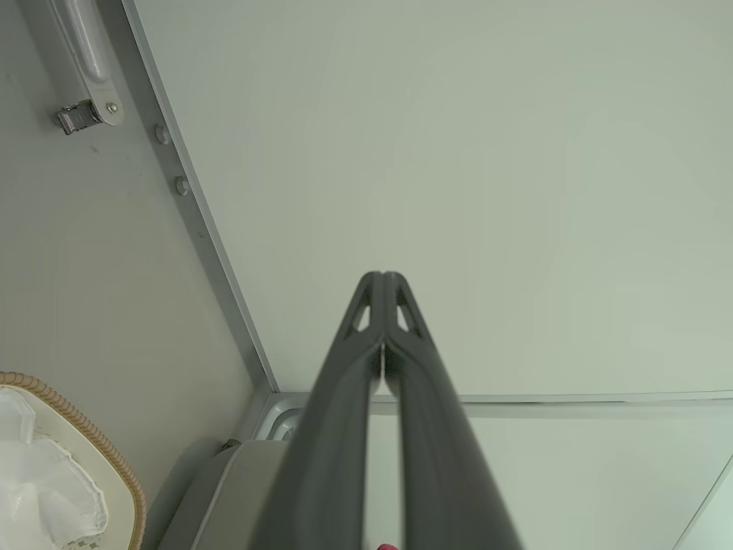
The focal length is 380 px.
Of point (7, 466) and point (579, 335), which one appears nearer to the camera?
point (7, 466)

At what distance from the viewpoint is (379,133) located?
57.1 centimetres

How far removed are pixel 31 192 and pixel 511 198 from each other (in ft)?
2.058

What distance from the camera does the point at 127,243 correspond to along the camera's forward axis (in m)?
0.544

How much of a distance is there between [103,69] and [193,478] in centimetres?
66.7

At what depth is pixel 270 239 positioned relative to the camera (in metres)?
0.708

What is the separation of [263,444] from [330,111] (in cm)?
57.8

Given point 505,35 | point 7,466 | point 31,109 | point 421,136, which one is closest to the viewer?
point 7,466

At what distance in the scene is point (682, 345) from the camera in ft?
2.144

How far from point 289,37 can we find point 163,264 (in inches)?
15.82

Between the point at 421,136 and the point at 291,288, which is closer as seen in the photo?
the point at 421,136

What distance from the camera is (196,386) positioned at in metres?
0.707

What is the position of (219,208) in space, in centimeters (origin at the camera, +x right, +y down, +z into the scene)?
(-26.9, -12.3, 68.8)

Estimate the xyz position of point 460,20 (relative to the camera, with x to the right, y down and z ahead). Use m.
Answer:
(0.123, -0.332, 0.471)

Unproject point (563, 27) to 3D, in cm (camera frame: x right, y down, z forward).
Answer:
(24.5, -30.8, 44.4)

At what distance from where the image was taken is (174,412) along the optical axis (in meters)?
0.645

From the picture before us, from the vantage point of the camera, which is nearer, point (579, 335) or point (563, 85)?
point (563, 85)

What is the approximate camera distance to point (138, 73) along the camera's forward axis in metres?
0.544

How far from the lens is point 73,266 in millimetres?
460

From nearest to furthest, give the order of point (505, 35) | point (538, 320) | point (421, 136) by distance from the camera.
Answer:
point (505, 35) → point (421, 136) → point (538, 320)

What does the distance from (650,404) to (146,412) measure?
0.943 meters

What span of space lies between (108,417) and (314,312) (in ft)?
1.280

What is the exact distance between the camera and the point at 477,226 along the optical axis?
62.6 cm
